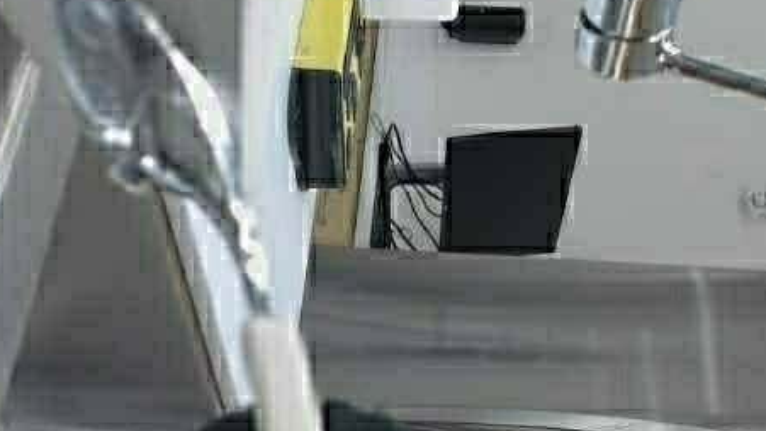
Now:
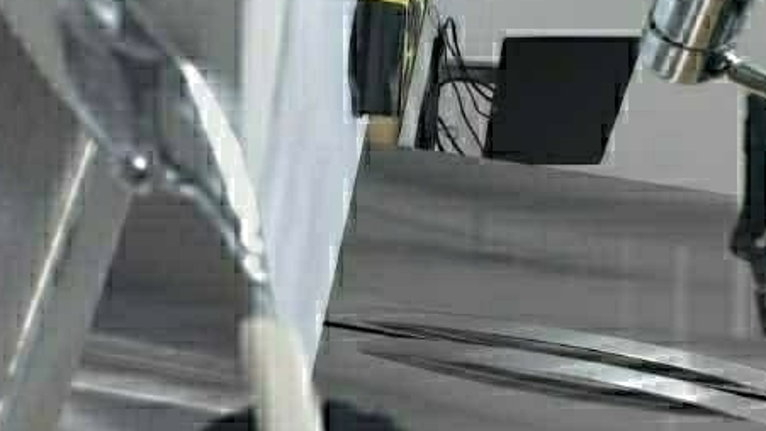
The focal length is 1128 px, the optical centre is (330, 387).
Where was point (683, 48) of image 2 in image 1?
[620, 40]
